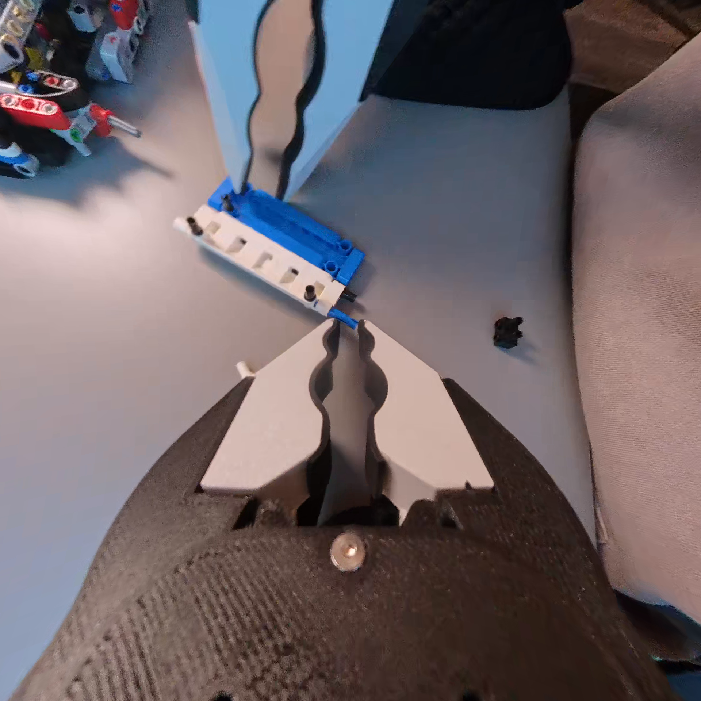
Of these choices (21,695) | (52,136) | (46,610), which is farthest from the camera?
(52,136)

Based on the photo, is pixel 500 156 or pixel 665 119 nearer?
pixel 665 119

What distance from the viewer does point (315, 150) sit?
145mm

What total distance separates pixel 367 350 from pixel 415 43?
0.211 metres

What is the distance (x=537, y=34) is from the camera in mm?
206

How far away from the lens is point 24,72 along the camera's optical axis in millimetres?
138

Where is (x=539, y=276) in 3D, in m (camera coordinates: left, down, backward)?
(-0.124, -0.049, -0.193)

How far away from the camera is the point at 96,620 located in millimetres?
45

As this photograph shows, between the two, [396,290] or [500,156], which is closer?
[396,290]

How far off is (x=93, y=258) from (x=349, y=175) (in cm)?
15.0

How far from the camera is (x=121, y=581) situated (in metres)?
0.050

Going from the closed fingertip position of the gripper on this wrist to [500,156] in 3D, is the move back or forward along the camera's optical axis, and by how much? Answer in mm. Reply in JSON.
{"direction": "forward", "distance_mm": 56}

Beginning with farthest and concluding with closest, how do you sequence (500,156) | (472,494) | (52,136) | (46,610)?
(500,156) > (52,136) > (46,610) > (472,494)

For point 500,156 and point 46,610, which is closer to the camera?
point 46,610

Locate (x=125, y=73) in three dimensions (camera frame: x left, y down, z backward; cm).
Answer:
(12.8, -15.8, -16.8)

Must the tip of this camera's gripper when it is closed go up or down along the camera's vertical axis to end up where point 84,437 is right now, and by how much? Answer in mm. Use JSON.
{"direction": "down", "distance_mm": 55}

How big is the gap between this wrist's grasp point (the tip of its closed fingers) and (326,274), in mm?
32

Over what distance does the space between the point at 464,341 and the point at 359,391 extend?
0.231ft

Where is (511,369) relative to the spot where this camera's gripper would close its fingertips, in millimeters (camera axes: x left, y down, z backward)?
(-97, 26, -24)

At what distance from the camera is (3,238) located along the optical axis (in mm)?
147

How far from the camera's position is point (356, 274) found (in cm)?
17.4

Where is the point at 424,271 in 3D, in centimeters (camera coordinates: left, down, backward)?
(-4.6, -4.8, -18.1)

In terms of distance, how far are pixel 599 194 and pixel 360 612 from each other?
23.3 centimetres

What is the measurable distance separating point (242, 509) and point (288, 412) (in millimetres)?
27

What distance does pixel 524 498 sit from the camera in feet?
0.204

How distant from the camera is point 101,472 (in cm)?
13.4

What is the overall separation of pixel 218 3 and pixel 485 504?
0.172 metres
